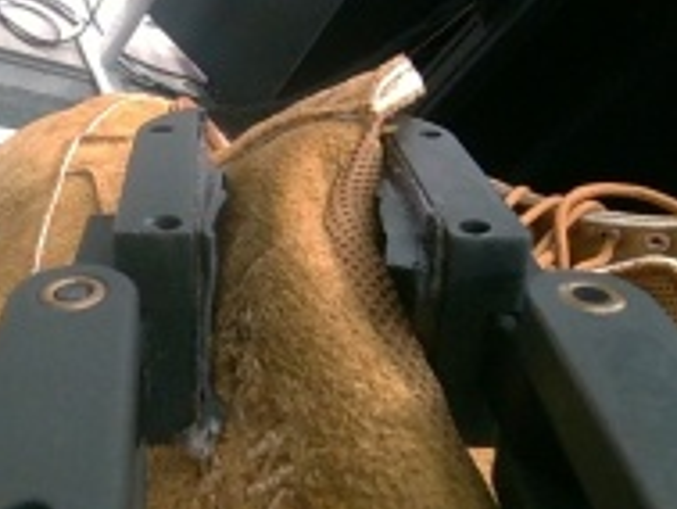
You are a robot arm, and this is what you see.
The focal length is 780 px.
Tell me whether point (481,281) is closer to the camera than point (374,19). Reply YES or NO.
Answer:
YES
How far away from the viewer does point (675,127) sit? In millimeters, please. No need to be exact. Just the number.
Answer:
1313
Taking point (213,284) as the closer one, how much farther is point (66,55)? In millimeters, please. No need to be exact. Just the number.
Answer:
1757
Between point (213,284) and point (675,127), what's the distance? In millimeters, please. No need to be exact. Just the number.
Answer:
1355
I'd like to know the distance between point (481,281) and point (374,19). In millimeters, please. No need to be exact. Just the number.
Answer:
1654
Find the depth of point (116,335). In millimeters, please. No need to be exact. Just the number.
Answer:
68
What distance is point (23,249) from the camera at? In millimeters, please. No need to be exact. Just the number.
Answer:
137
